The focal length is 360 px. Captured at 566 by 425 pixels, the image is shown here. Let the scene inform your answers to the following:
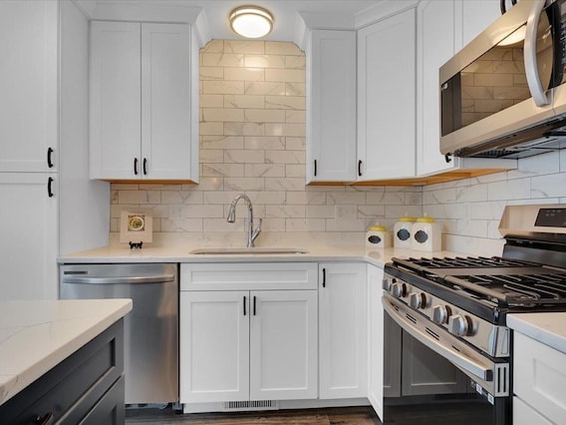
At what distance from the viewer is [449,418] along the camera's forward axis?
3.49 feet

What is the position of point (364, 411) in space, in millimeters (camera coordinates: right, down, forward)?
(478, 1166, 2122)

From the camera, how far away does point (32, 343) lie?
687 millimetres

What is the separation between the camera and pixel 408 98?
212cm

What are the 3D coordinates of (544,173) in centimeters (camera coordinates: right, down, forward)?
(111, -17, 151)

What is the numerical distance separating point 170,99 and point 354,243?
1612 millimetres

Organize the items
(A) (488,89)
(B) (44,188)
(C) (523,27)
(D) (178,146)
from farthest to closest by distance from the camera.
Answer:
(D) (178,146) > (B) (44,188) > (A) (488,89) > (C) (523,27)

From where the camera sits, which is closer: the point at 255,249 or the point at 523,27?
the point at 523,27

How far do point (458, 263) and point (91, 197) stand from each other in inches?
85.8

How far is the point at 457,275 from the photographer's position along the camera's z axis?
1.26 meters

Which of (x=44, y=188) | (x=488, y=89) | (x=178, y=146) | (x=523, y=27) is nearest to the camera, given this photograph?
(x=523, y=27)

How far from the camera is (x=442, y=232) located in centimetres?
233

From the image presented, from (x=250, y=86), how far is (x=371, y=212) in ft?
4.27

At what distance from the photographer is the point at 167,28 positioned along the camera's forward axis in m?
2.33

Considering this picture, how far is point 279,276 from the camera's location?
2.07 m

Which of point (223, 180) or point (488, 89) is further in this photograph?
point (223, 180)

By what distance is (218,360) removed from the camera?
2.04 meters

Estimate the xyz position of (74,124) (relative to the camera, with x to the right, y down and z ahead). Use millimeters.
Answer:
(-1213, -513, 2163)

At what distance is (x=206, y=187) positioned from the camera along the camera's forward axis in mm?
2682

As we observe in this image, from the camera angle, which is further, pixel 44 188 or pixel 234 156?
pixel 234 156

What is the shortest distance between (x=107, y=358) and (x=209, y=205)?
71.2 inches

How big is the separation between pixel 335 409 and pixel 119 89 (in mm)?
2365

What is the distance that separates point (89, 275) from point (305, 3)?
6.71ft
